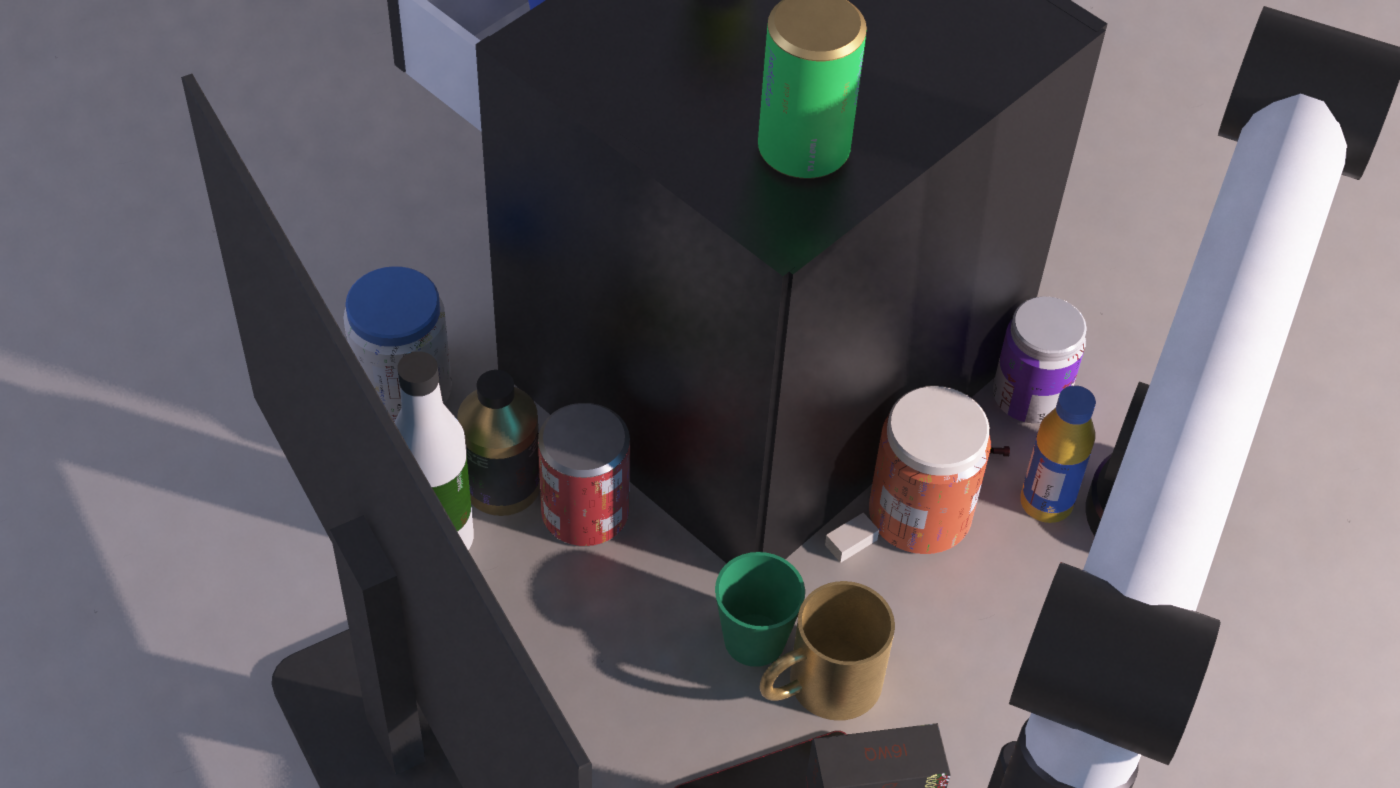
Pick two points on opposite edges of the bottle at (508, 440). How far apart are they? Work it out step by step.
Actual size ~ 5.8 cm
Opposite edges: (466, 448), (537, 436)
Size in pixels = sqrt((537 - 466)**2 + (448 - 436)**2) = 72 px
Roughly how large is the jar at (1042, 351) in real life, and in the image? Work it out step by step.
Actual size ~ 11.3 cm
Opposite edges: (1025, 421), (1055, 298)
Size in pixels = sqrt((1055 - 1025)**2 + (421 - 298)**2) = 127 px
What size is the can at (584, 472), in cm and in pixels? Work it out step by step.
Actual size ~ 12.4 cm
Opposite edges: (584, 403), (584, 546)
Size in pixels = 546 - 403 = 143 px
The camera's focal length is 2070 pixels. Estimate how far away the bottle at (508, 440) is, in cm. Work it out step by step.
Distance = focal length * actual size / size in pixels = 2070 * 5.8 / 72 = 166.8 cm
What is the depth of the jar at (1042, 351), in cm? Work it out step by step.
Distance = focal length * actual size / size in pixels = 2070 * 11.3 / 127 = 184.2 cm
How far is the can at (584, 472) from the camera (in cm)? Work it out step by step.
Distance = focal length * actual size / size in pixels = 2070 * 12.4 / 143 = 179.5 cm
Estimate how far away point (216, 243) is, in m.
1.923
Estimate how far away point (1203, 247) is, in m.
1.265
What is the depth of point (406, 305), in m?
1.727
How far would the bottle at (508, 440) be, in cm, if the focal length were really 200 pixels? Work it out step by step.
Distance = focal length * actual size / size in pixels = 200 * 5.8 / 72 = 16.1 cm
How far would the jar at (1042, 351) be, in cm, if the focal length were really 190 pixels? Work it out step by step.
Distance = focal length * actual size / size in pixels = 190 * 11.3 / 127 = 16.9 cm
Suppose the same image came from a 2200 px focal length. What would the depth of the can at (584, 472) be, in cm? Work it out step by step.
Distance = focal length * actual size / size in pixels = 2200 * 12.4 / 143 = 190.8 cm
